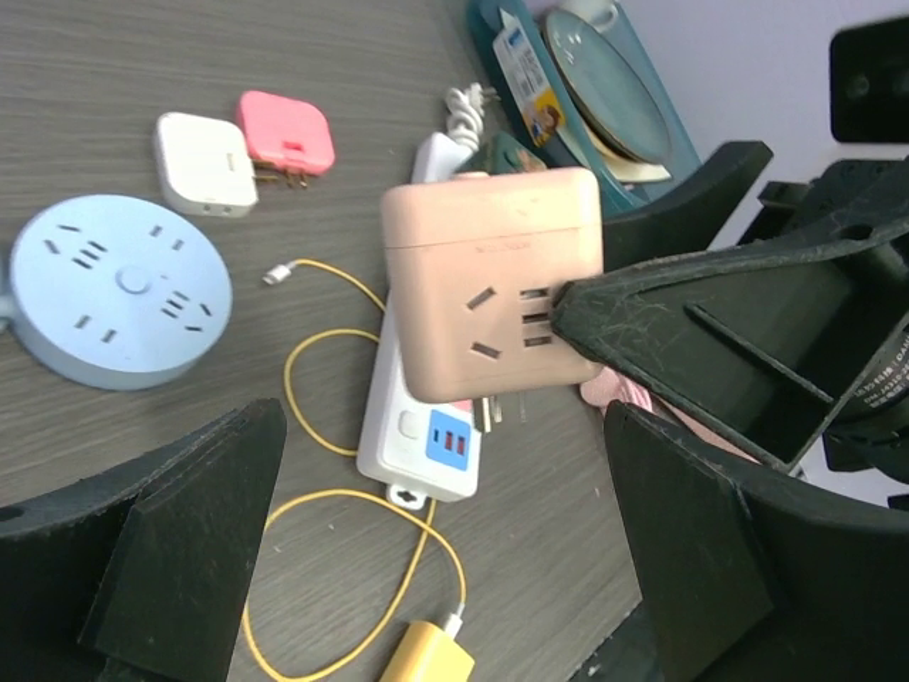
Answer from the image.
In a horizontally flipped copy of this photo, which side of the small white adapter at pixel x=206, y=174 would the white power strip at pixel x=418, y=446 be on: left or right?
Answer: left
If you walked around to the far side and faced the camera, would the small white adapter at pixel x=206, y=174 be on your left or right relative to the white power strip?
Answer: right
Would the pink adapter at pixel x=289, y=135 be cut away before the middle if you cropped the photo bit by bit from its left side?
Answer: yes
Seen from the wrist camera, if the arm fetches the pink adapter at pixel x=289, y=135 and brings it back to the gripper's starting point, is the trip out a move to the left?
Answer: yes
